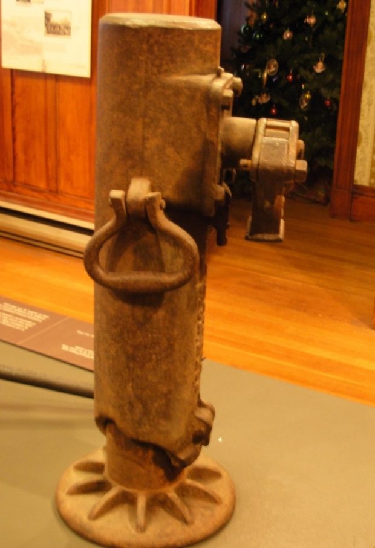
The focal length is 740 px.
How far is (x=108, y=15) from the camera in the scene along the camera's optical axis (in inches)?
54.2

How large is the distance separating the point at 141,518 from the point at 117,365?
1.11 ft

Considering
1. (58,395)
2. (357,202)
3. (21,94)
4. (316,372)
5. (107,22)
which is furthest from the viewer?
(357,202)

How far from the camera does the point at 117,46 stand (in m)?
1.34

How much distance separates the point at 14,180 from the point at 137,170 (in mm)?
3053

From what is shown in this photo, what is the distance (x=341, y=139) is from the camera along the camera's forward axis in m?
5.00

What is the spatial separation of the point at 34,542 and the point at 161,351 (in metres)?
0.50

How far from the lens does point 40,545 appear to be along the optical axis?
155 cm

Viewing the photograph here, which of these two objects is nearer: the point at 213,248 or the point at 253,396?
the point at 253,396

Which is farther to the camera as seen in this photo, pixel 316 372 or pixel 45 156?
pixel 45 156

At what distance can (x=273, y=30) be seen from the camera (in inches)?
216

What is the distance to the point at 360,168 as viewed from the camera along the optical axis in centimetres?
498

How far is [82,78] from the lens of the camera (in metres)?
3.81

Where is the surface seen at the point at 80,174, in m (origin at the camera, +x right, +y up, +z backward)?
(-0.58, 0.54, -4.00)

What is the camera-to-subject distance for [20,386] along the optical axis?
2.25 metres

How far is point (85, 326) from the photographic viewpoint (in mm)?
2711

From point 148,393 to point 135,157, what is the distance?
1.54ft

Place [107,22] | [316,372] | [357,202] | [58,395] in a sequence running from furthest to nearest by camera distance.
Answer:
[357,202] → [316,372] → [58,395] → [107,22]

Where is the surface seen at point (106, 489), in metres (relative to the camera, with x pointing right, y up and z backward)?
(-0.18, -0.48, -1.67)

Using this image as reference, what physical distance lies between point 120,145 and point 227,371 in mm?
1200

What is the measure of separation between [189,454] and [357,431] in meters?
0.71

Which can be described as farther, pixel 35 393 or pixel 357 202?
pixel 357 202

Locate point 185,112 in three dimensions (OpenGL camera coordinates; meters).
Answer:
(0.00, 0.29, -1.33)
